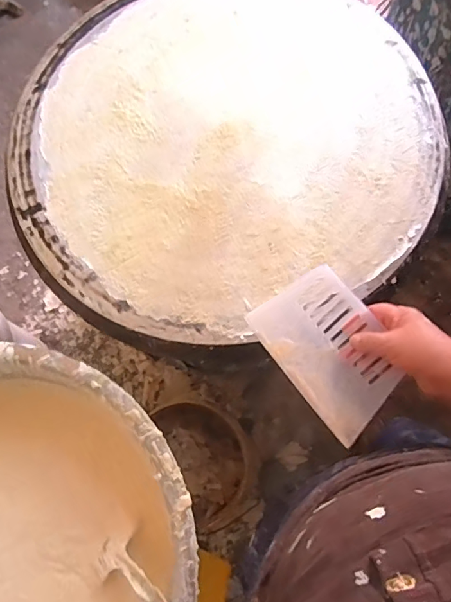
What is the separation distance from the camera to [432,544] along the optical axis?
249 mm

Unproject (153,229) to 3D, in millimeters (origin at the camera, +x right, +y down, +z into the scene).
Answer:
(-98, -98, 637)

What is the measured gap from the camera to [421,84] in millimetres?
699

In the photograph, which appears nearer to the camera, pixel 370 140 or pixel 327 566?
pixel 327 566

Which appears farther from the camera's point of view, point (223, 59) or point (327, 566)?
point (223, 59)

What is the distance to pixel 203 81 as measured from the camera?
27.57 inches

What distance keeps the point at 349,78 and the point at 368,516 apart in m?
0.62

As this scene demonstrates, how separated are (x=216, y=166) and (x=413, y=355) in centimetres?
37.6

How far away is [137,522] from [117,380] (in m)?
0.23

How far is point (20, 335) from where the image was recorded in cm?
119.6

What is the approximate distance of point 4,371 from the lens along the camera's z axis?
0.66 m

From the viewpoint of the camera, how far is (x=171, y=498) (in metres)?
0.59

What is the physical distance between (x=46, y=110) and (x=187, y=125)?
0.723ft

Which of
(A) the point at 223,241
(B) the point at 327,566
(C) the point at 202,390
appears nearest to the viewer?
(B) the point at 327,566

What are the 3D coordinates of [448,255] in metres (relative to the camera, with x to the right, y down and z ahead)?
(0.652, -0.133, 1.363)

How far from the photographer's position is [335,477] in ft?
1.39

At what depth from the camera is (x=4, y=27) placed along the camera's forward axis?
5.513 feet

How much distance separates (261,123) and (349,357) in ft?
1.21

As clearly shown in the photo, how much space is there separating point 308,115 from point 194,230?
24.1cm

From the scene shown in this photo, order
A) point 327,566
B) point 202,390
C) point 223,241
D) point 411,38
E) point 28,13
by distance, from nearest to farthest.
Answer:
point 327,566
point 223,241
point 411,38
point 202,390
point 28,13

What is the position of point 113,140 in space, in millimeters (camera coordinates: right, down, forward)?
(-164, -235, 683)

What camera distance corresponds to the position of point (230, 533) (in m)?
1.19

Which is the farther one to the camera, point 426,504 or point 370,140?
point 370,140
